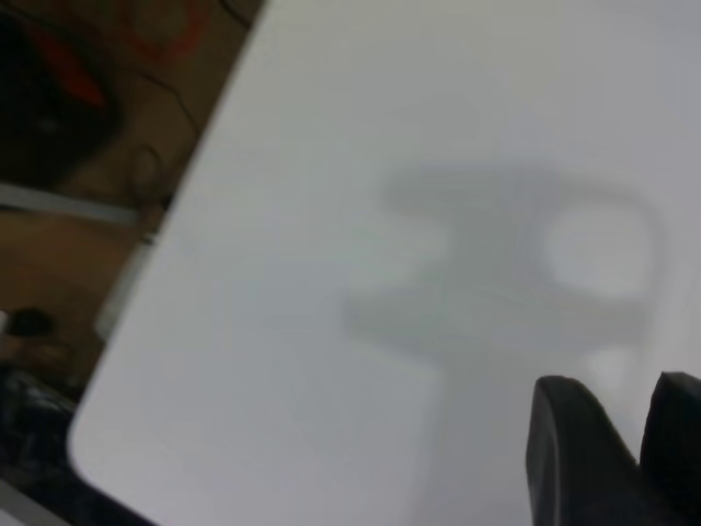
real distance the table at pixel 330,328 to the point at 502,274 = 0.106 metres
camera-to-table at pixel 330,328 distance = 0.401 metres
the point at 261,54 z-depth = 0.416 metres
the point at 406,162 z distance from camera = 0.393 metres
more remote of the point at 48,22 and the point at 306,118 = the point at 48,22
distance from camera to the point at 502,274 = 0.380 metres
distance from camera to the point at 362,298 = 0.397 metres
